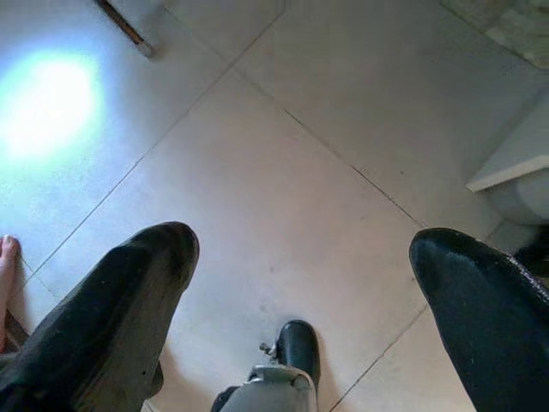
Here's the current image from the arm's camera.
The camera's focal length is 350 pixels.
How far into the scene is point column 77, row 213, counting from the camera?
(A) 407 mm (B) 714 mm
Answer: B
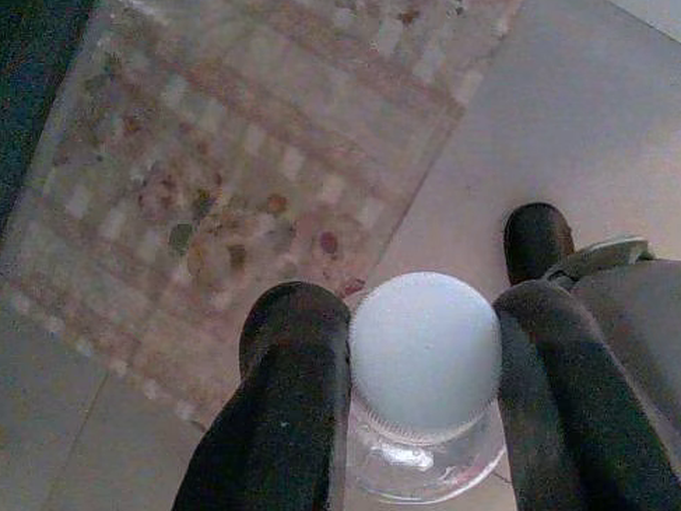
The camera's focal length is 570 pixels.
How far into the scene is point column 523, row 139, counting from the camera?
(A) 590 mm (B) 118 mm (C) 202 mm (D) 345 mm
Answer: A
